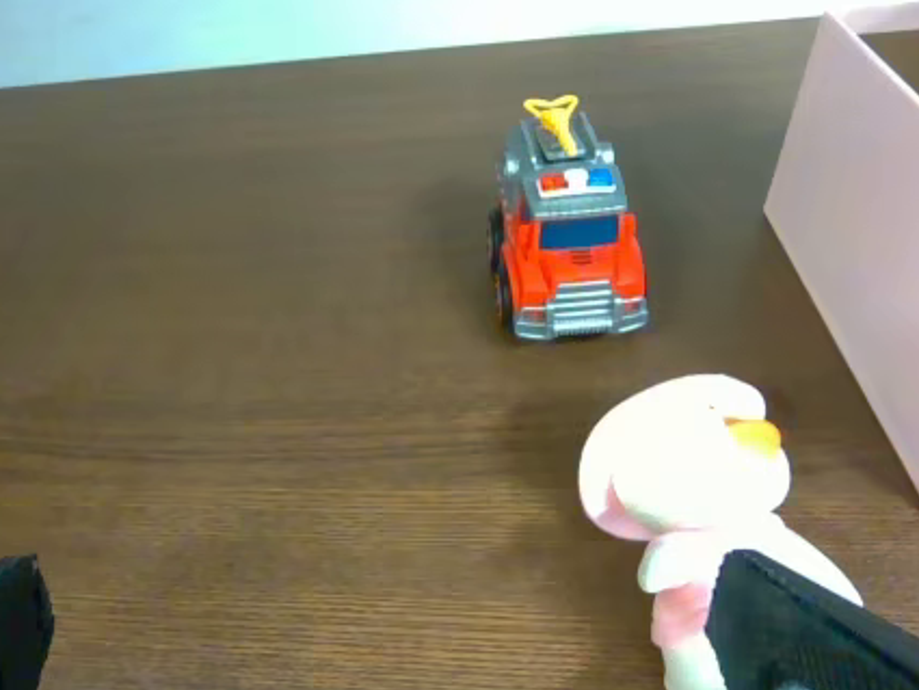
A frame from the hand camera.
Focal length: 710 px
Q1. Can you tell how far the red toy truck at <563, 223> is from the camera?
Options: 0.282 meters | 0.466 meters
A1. 0.282 meters

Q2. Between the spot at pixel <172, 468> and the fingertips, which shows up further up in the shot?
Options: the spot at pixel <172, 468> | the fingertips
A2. the spot at pixel <172, 468>

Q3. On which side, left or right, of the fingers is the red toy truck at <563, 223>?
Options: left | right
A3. right

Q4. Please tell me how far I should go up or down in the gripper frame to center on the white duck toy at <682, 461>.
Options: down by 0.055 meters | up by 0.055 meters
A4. down by 0.055 meters

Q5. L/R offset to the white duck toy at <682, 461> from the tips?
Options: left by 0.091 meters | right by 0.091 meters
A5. right by 0.091 meters

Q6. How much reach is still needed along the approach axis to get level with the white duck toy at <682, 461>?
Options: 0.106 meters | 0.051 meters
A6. 0.106 meters

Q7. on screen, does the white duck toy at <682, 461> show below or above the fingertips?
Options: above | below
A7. above

